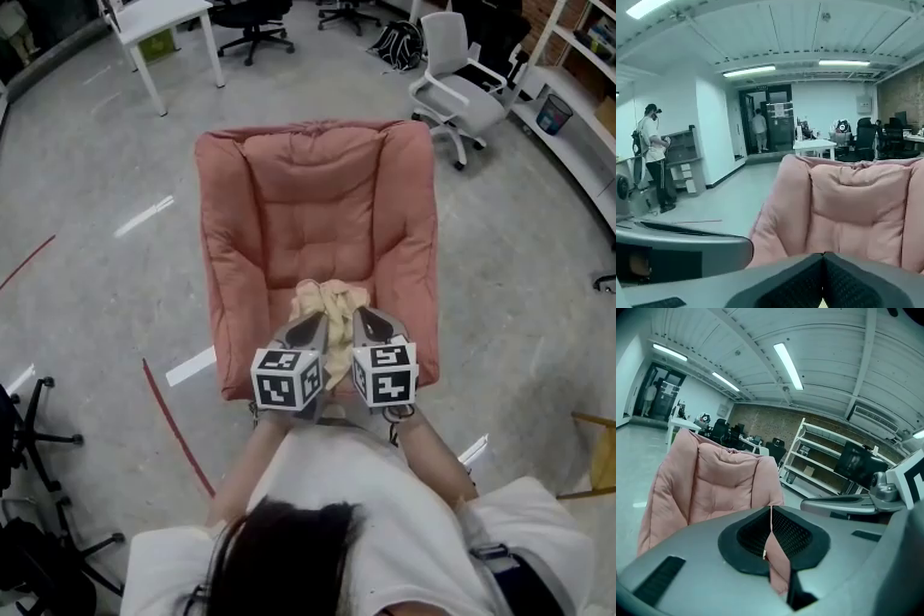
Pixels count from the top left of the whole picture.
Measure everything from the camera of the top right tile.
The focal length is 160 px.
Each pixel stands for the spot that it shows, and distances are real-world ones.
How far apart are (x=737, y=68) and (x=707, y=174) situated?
100.68 inches

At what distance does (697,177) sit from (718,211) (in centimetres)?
121.3

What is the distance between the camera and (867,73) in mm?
4190

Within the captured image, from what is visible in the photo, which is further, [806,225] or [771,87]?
[771,87]

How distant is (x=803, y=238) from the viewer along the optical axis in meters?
0.51

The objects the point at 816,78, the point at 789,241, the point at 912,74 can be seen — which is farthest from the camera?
the point at 816,78

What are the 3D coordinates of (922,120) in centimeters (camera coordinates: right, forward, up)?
(333.5, 246.1, 92.9)

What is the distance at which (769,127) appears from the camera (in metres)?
5.27

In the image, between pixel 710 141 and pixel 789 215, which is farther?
pixel 710 141

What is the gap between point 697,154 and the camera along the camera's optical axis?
3383 millimetres

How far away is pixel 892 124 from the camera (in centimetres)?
251.2

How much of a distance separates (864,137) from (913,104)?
1.97m

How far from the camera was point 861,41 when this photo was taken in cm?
272.5

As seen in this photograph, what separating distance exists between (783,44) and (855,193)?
3.73 m

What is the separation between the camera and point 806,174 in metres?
0.60

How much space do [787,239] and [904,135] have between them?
3449 millimetres

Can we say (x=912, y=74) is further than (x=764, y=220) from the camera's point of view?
Yes

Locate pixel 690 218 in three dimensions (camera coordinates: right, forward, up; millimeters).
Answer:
(-1227, 2272, -906)

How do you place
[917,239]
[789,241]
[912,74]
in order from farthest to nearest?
[912,74] → [789,241] → [917,239]

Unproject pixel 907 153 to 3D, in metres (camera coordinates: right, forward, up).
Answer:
(2.572, 2.235, 0.089)

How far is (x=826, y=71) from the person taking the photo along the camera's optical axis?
4149 millimetres

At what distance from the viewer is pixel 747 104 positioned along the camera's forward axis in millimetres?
5482

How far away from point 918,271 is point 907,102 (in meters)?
4.44
